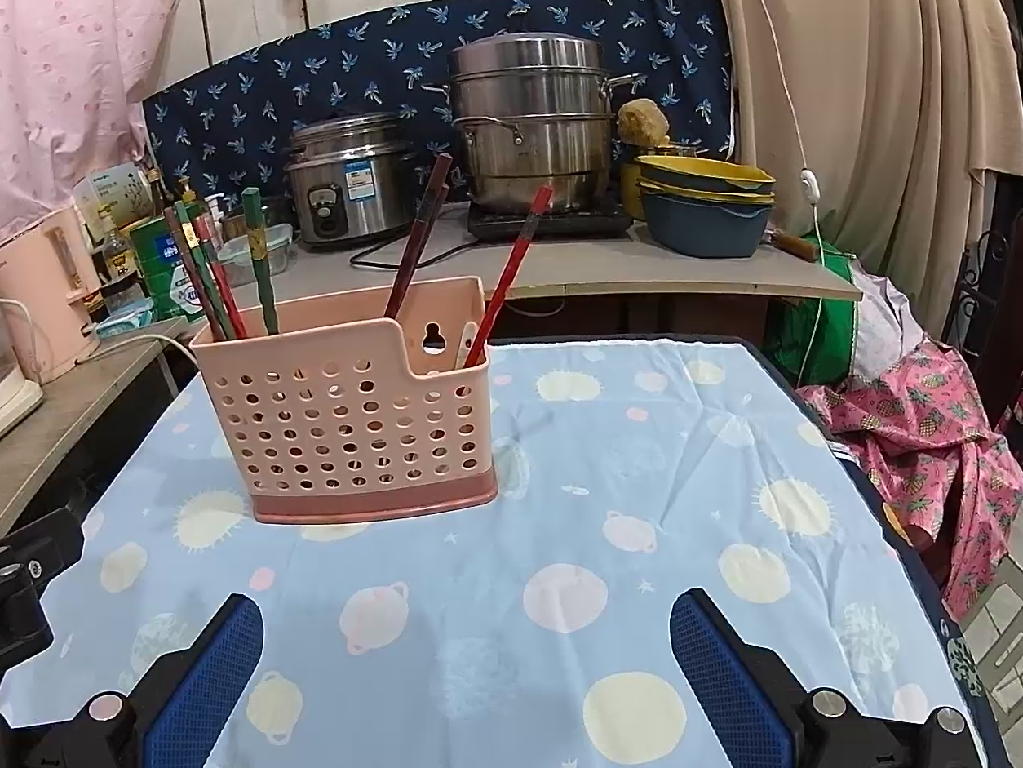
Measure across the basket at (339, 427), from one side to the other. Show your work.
Physical size: about 16.0 cm
Edge pixels: (333, 293), (364, 521)
Apparent size = sqrt((364 - 333)^2 + (521 - 293)^2) = 230 px
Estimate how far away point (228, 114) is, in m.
0.934
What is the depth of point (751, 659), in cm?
7.3
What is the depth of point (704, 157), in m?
0.862
